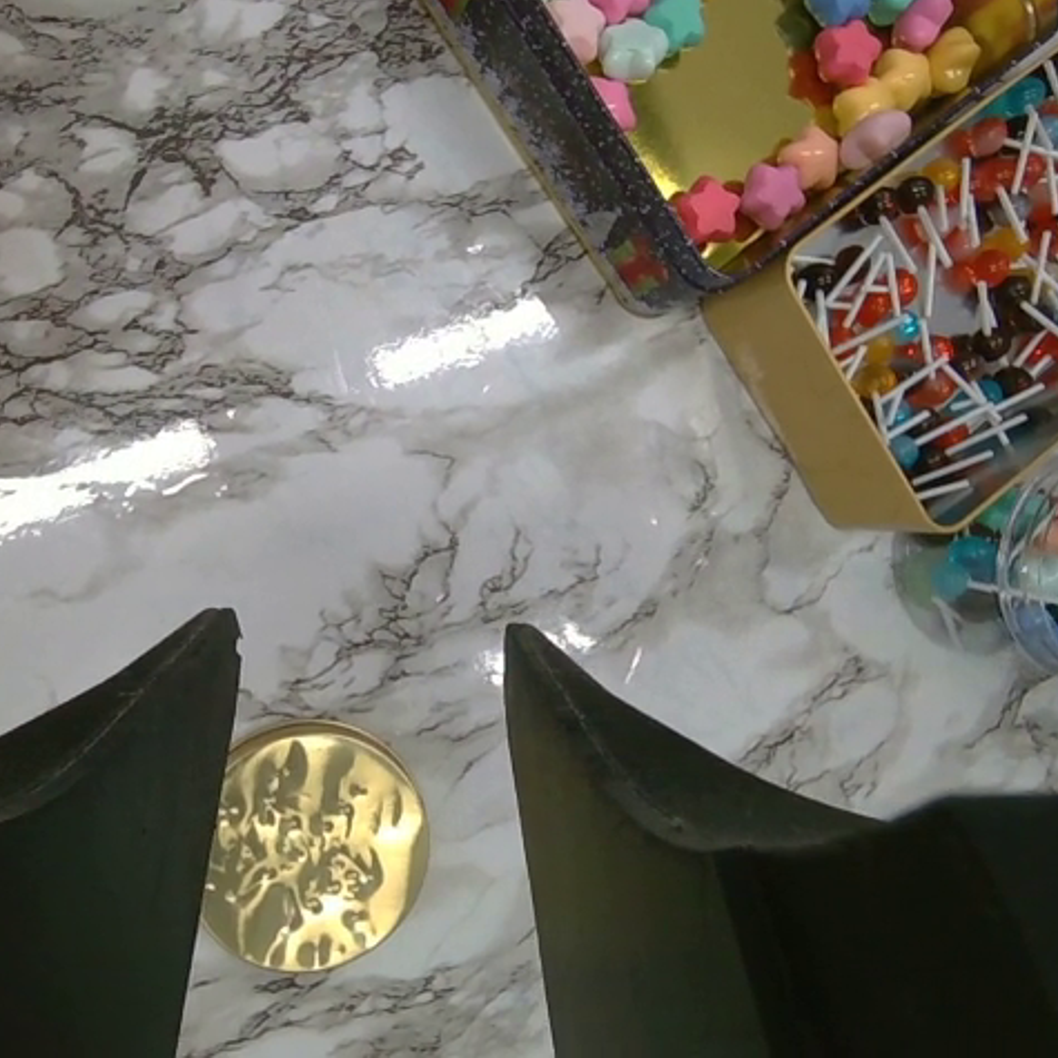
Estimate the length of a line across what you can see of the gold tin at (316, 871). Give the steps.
Physical size ≈ 8.4 cm
Edges: (297, 972), (344, 725)
Size in the image = √((344 − 297)² + (972 − 725)²) = 251 px
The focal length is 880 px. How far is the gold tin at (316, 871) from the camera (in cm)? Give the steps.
Distance = focal length × physical size ÷ size in the image = 880 × 8.4 ÷ 251 = 29.5 cm
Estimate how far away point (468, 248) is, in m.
0.309
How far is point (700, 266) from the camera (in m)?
0.270
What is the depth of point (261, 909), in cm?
28.9
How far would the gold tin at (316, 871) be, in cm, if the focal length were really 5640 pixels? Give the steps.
Distance = focal length × physical size ÷ size in the image = 5640 × 8.4 ÷ 251 = 188.7 cm
